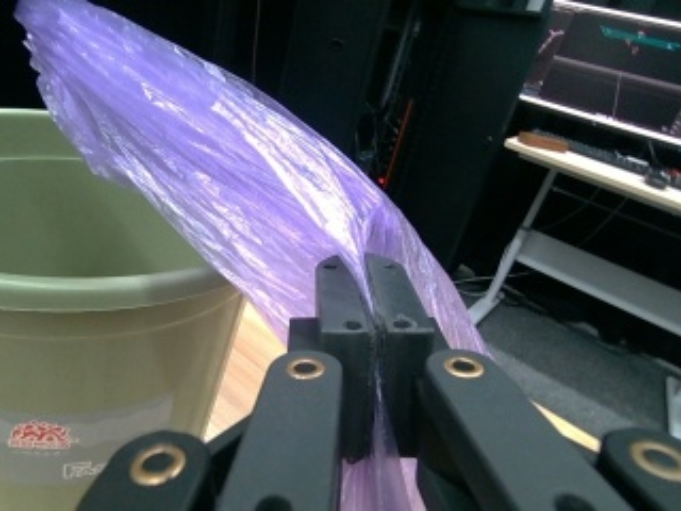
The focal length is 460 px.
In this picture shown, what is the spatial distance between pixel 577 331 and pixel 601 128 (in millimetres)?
873

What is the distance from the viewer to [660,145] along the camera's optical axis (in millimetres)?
1612

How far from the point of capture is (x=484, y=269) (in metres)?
2.096

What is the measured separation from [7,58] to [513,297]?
2.025 m

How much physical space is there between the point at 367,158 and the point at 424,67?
45.1cm

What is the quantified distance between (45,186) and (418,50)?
1.960 metres

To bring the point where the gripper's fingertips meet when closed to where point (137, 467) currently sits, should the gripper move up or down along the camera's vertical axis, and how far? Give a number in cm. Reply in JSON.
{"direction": "down", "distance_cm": 1.8}

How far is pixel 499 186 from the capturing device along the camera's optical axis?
1867 millimetres

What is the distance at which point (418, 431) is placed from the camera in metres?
0.078

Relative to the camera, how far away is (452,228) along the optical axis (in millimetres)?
1840

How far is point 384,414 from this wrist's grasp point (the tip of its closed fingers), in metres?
0.039

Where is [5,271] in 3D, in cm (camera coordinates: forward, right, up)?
(29.7, -22.5, -1.1)

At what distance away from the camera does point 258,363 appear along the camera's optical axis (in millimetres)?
433

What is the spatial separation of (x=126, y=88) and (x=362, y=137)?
1958mm

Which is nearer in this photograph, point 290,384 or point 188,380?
point 290,384

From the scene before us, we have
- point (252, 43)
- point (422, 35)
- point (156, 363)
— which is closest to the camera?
point (156, 363)

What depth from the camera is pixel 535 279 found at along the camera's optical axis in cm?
211.0

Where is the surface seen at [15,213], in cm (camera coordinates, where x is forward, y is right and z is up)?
(29.4, -21.6, 2.8)

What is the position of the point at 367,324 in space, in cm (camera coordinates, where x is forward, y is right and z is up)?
(8.1, 0.5, -1.2)

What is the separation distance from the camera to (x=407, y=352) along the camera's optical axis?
7.9 cm

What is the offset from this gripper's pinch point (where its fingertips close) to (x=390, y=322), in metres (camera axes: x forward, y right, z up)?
(-0.032, 0.006, -0.005)

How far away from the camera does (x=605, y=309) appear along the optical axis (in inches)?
80.00

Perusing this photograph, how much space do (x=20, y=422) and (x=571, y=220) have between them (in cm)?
205.1

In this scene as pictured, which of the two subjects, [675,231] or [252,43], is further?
[675,231]

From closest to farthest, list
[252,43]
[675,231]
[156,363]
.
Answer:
[156,363]
[252,43]
[675,231]

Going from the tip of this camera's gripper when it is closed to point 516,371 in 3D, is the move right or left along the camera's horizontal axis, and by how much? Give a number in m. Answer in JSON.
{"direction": "right", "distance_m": 0.619}
